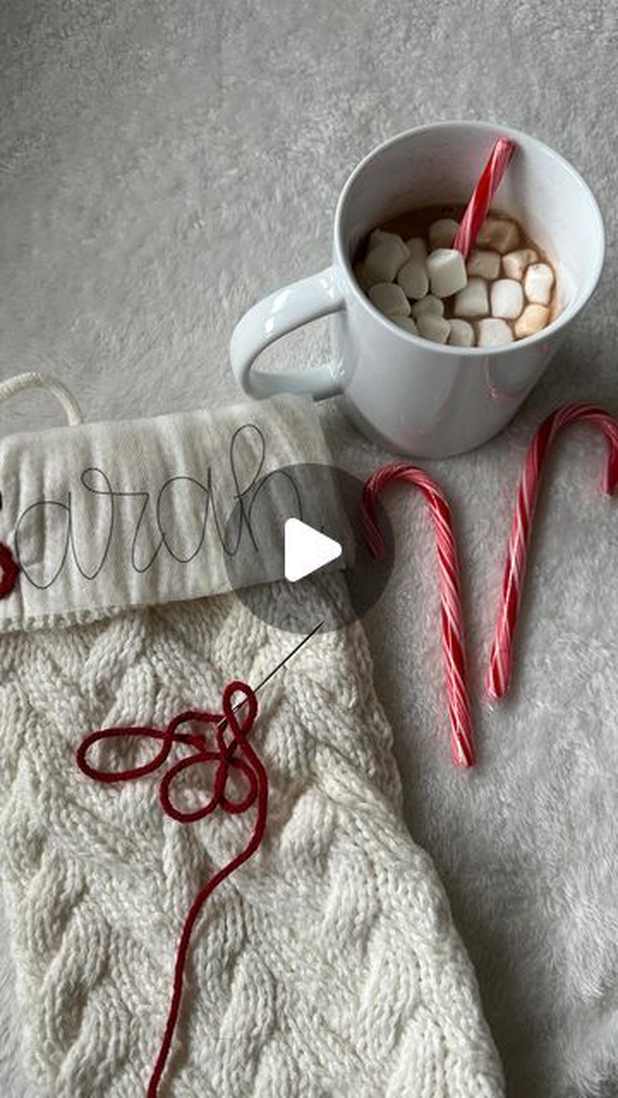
[request] What's the range from the camera to the mug rim?
[A] 54 cm
[B] 38 cm
[C] 26 cm
[reply] A
[request] I want the one farther from the camera, point x=43, y=170 or the white mug.
[A] point x=43, y=170
[B] the white mug
[reply] A
[request] How far away does the candy cane at x=447, y=592 sit from the point where this was shot?
[A] 143 cm
[B] 61 cm
[C] 93 cm
[D] 220 cm
[reply] B
[request] Give me the depth of point x=256, y=253.
[A] 65 cm
[B] 135 cm
[reply] A
[request] Give me the depth of the hot chocolate.
[A] 58 cm
[B] 30 cm
[C] 16 cm
[reply] A
[request] how far away is point x=122, y=563 from the camera in this shot
[A] 57 cm
[B] 103 cm
[C] 184 cm
[D] 331 cm
[reply] A
